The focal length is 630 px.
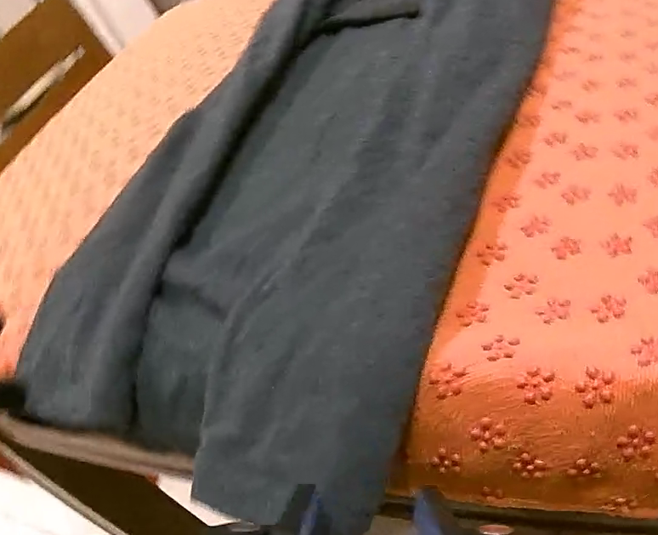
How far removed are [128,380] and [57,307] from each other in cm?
8.4

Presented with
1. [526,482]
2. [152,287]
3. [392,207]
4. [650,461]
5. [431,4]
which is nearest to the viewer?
[650,461]

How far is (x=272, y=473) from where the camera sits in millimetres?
205

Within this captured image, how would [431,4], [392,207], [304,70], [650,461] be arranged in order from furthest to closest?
1. [304,70]
2. [431,4]
3. [392,207]
4. [650,461]

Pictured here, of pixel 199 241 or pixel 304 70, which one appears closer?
pixel 199 241

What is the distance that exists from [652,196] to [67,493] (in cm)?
61.6

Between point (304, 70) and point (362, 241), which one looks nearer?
point (362, 241)

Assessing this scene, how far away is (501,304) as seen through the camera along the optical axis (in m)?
0.212

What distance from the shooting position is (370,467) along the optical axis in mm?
189

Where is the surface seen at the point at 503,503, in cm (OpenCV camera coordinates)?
(5.6, 7.5, 18.6)

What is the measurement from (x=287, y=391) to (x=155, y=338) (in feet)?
0.289

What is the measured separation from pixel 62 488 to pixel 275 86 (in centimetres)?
46.3

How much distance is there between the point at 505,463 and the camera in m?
0.182

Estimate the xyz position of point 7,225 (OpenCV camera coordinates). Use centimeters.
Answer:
(-28.4, -4.4, 50.9)

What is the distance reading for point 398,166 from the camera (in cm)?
27.9

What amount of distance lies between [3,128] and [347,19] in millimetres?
621

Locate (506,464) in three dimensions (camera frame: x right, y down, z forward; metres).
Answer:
(0.054, 0.060, 0.181)

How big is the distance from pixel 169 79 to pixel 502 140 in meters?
0.407

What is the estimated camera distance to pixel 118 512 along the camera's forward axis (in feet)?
2.125

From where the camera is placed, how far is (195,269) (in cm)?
29.6

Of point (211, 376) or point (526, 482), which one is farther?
point (211, 376)

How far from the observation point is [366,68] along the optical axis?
38.8 cm

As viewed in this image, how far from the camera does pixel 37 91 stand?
86.6 centimetres
